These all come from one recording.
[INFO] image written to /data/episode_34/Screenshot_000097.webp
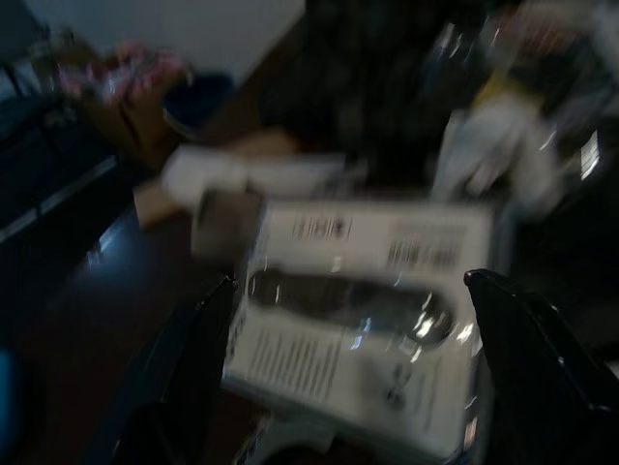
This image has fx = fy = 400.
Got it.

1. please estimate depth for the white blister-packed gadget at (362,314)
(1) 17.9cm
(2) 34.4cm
(1)
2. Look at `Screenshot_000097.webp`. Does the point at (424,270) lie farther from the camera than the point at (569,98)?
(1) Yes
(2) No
(2)
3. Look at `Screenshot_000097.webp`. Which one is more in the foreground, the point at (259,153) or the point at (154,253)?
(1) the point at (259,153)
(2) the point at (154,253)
(2)
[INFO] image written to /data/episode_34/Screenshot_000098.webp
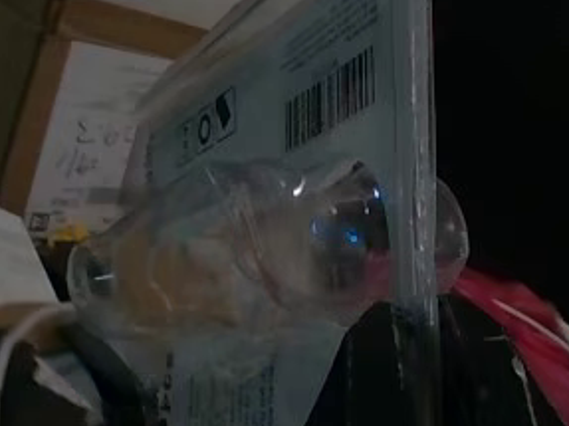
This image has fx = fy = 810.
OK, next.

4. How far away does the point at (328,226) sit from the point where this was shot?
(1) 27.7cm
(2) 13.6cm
(2)
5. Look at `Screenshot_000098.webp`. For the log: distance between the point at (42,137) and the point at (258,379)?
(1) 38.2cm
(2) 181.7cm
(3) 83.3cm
(1)
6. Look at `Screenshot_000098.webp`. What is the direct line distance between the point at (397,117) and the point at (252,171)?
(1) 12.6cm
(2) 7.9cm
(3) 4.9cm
(3)
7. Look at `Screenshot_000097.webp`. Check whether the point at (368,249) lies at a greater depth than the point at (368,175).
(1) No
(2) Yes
(1)
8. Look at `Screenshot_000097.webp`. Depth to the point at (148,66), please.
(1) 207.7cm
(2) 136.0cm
(2)
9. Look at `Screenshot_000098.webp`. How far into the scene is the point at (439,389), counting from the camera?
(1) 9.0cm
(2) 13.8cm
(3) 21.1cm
(1)
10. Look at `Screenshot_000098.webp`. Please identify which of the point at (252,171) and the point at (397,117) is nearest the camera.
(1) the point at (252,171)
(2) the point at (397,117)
(2)
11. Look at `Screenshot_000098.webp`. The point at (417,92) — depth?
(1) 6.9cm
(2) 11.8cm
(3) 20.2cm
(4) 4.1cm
(2)
